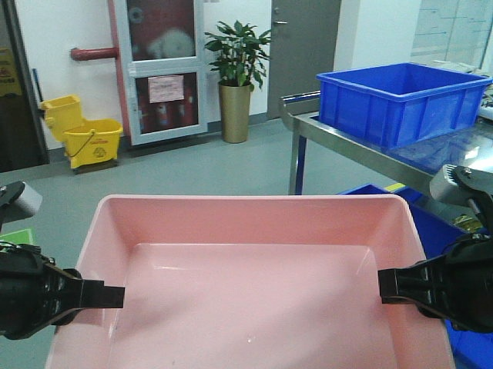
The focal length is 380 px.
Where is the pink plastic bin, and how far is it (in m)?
(208, 281), 0.449 m
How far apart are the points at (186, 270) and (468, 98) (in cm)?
121.7
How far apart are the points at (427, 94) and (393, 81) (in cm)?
42.3
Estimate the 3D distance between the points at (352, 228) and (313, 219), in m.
0.052
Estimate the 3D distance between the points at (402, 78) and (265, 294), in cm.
138.2
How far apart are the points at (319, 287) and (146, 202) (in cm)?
21.9
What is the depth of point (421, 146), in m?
1.196
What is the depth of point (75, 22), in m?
2.850
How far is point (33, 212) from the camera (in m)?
0.316
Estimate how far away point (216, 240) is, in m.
0.470
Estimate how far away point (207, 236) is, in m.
0.466
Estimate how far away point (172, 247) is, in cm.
47.4
